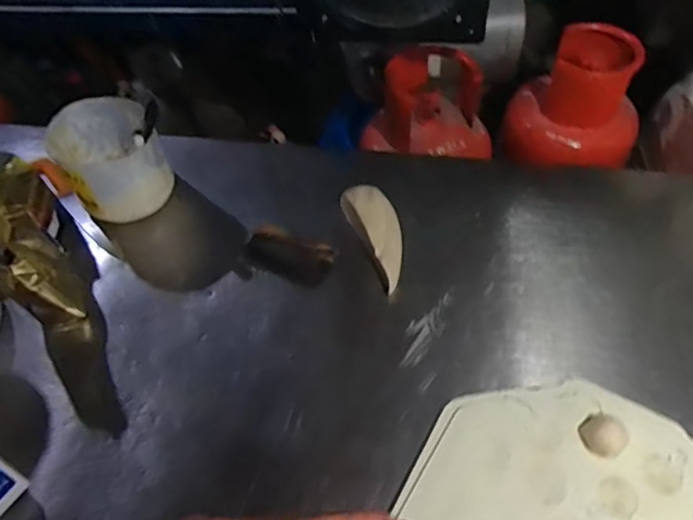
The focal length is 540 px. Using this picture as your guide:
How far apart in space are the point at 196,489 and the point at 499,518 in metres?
0.370

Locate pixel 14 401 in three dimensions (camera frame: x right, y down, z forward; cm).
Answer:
(-47.2, 20.1, 77.4)

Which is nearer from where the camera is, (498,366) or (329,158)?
(498,366)

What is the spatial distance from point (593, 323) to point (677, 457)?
19.2 cm

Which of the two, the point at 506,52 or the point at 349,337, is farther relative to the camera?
the point at 506,52

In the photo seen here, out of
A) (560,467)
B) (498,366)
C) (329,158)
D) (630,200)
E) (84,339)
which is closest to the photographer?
(560,467)

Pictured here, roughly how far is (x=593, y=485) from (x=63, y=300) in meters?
0.740

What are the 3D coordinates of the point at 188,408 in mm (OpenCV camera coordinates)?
(-213, 200, 733)

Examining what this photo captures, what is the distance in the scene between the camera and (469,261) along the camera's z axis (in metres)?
0.842

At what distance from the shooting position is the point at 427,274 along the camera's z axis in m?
0.829

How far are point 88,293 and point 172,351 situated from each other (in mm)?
159

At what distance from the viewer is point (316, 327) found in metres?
0.796

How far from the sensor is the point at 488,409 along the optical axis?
0.694 metres

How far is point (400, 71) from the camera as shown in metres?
1.183

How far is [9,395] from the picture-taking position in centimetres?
77.5

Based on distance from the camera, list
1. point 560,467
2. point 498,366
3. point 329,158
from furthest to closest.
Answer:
point 329,158, point 498,366, point 560,467

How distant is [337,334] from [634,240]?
0.482 metres

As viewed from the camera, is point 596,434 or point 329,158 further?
point 329,158

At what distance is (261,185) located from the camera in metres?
1.033

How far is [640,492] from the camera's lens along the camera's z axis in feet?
2.061

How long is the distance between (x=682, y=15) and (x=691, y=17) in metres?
0.024

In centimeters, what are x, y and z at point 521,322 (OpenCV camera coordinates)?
(24.9, 8.9, 77.4)

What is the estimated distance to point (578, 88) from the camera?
120.2 centimetres
